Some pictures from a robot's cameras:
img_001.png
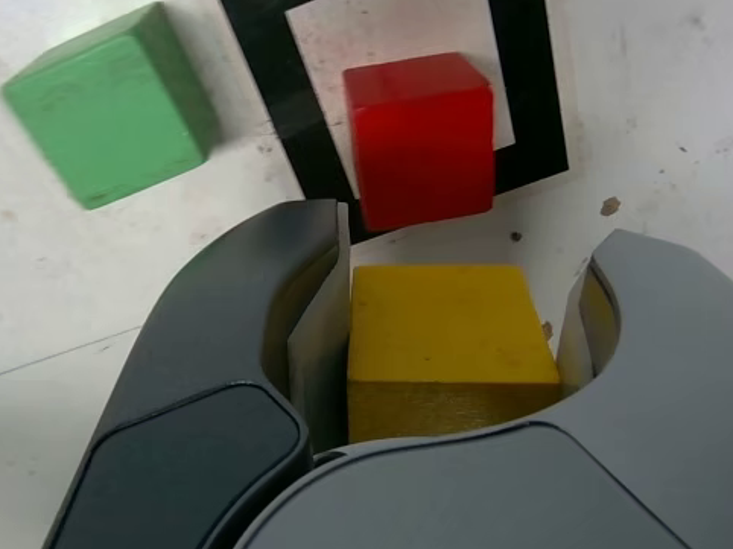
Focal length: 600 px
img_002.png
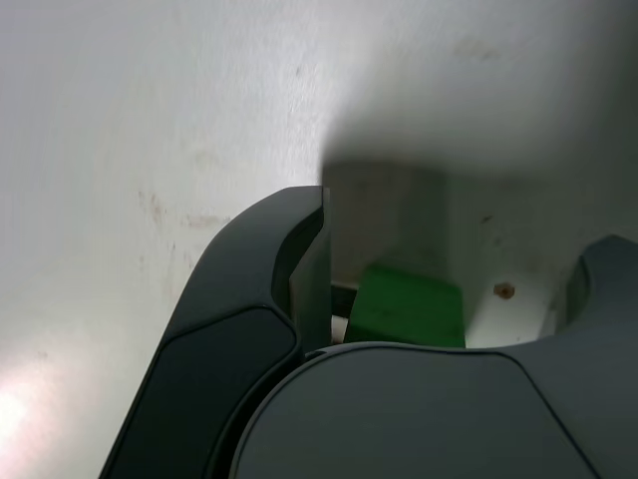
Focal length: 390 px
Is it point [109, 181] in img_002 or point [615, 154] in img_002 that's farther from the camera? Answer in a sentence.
That's point [109, 181] in img_002.
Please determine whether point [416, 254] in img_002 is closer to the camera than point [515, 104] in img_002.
No
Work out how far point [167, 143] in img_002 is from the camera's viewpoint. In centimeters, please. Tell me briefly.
About 15.9 cm.
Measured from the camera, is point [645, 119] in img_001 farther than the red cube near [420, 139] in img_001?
Yes
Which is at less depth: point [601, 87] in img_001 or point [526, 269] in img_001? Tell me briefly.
Point [601, 87] in img_001, it seems.
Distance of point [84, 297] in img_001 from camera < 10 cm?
No
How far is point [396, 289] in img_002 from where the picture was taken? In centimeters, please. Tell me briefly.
15.0 cm or so.
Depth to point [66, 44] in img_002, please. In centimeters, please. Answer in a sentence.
It's 15.0 cm away.
